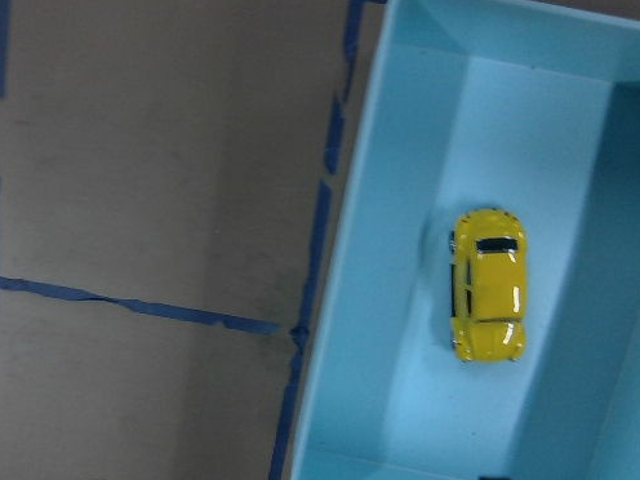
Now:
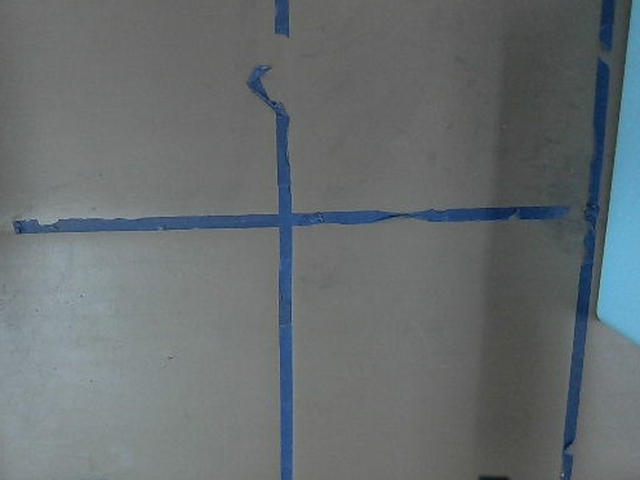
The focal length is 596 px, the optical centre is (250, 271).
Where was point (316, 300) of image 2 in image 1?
[13, 365]
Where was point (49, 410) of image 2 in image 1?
out of view
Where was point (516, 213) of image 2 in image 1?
[222, 321]
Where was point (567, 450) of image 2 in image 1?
out of view
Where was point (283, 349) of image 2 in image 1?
out of view
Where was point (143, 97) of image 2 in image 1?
out of view
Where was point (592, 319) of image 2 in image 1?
[292, 441]
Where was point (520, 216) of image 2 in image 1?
[226, 324]
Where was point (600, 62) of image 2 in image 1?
[322, 185]
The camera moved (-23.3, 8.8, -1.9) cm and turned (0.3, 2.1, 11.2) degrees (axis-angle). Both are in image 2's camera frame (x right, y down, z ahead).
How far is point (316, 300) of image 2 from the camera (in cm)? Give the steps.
In image 1: (13, 365)
Lens distortion: small
Corrected for the turn = (13, 365) rotated by (-0.3, -2.1, -11.2) degrees = (11, 417)
Shift in x = 11 - 316 = -305 px
Pixels from centre = 11 - 250 = -239 px
Depth = (focal length * move right - pixels from centre * move ahead) / shift = (596 * (-23.3) - (-239) * (-1.9)) / (-305) = (-13886.8 - 454.1) / (-305) = -14340.9 / (-305) = 47.0 cm
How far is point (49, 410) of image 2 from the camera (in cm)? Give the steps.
In image 1: out of view, so can't triangulate
Estimated depth ≈ 48.6 cm
